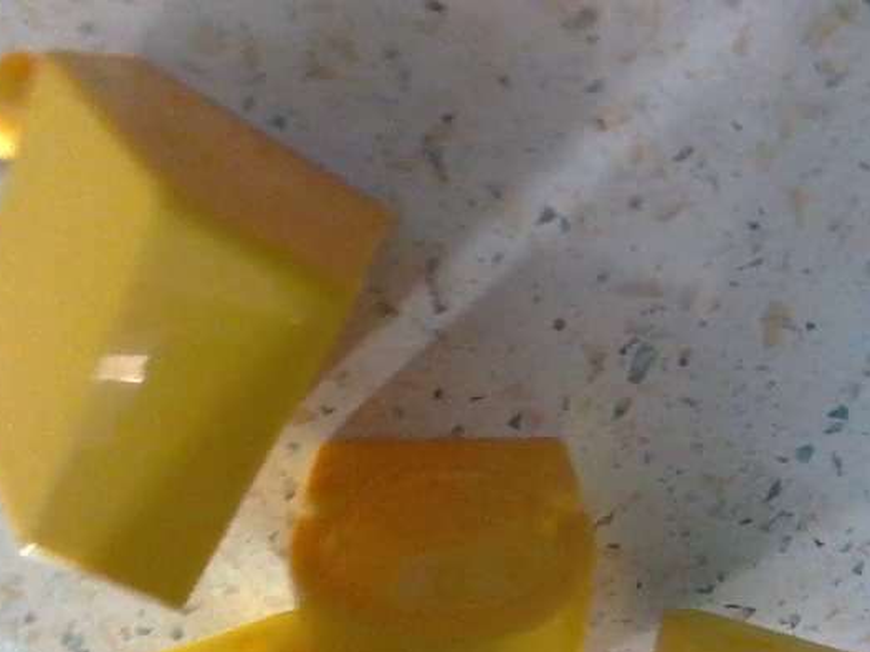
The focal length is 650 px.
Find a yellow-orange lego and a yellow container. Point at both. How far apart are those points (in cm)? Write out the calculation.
Yellow-orange lego: pixel (164, 272), depth ≈ 4.2 cm
Yellow container: pixel (447, 553), depth ≈ 6.6 cm
Difference across the image ≈ 3.0 cm
Depth difference = 6.6 − 4.2 = 2.4 cm
Straight-line distance = √(difference across the image² + depth difference²) = √(3.0² + 2.4²) = 3.8 cm
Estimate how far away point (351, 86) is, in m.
0.065
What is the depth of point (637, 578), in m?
0.095
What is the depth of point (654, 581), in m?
0.095
